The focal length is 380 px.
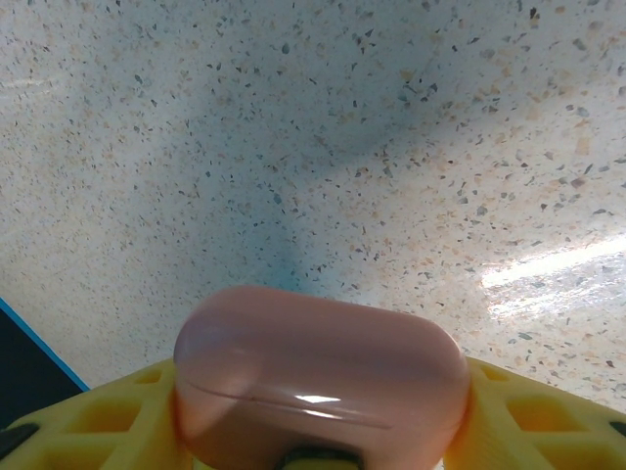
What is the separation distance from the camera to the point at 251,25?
0.136 metres

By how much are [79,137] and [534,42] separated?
8.86 inches

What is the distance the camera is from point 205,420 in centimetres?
7.1

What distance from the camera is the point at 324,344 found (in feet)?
0.225

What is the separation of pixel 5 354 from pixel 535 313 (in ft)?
2.036

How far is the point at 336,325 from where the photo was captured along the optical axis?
7.1 centimetres

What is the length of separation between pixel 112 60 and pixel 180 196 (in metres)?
0.070

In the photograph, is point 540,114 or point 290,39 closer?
point 540,114

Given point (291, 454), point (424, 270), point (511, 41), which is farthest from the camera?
point (424, 270)

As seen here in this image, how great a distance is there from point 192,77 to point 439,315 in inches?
5.78

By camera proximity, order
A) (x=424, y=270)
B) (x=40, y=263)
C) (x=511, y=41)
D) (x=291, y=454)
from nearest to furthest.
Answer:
(x=291, y=454) < (x=511, y=41) < (x=424, y=270) < (x=40, y=263)

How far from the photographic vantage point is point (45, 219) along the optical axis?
0.956 ft

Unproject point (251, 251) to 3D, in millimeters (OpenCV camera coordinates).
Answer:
(-33, 6, 201)

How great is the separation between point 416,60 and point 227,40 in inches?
2.84

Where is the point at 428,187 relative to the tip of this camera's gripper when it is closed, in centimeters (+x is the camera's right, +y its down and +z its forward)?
(4.0, -5.3, 4.5)

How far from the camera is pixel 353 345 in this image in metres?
0.069

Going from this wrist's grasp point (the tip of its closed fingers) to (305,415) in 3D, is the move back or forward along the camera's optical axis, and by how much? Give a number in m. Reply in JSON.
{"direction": "back", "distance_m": 0.025}

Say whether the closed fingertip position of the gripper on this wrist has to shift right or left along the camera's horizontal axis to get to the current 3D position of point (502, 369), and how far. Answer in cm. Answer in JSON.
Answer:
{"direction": "right", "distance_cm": 4.0}

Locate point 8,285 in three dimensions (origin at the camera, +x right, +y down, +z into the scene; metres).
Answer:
(-0.337, 0.051, 0.417)

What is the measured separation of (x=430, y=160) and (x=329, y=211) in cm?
4.9

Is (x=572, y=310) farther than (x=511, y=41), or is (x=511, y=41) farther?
(x=572, y=310)

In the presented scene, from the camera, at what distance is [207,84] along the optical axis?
6.24 inches

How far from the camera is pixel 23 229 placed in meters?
0.319

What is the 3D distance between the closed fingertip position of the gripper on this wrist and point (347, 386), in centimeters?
2.8

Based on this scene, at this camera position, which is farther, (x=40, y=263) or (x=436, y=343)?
(x=40, y=263)

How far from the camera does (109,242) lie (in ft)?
0.869

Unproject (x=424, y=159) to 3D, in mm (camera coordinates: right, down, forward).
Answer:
(39, -28, 134)
